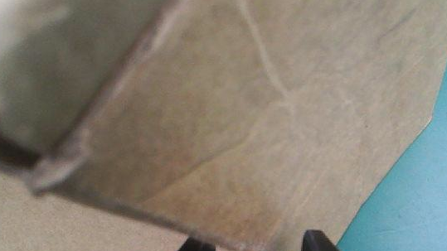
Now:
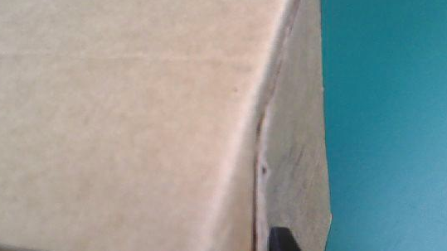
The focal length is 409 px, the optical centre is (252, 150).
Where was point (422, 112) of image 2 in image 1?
out of view
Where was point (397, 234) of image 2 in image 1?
out of view
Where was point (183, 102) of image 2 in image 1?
out of view
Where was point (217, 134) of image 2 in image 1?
out of view
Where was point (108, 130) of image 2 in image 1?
out of view
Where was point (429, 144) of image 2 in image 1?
out of view
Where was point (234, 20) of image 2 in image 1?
out of view
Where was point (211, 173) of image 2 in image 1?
out of view
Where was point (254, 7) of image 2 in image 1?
out of view
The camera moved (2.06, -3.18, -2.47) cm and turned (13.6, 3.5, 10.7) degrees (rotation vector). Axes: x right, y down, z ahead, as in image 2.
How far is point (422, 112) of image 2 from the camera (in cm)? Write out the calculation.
Match in image 1: out of view, so can't triangulate
Depth ≈ 26.6 cm
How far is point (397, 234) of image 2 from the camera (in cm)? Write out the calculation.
Match in image 1: out of view, so can't triangulate
Depth ≈ 23.8 cm
